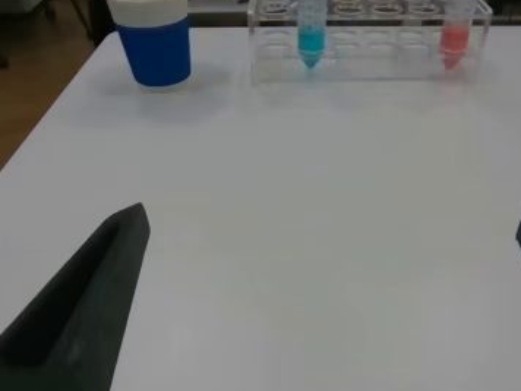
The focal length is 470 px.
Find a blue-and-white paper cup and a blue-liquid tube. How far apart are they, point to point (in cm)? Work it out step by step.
Blue-and-white paper cup: pixel (139, 27), depth ≈ 42.9 cm
Blue-liquid tube: pixel (309, 38), depth ≈ 47.3 cm
Gap in the image plane ≈ 15.6 cm
Depth gap = 47.3 - 42.9 = 4.4 cm
Total distance = √(gap in the image plane² + depth gap²) = √(15.6² + 4.4²) = 16.2 cm
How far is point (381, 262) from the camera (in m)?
0.309
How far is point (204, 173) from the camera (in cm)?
37.9
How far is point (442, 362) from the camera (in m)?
0.256
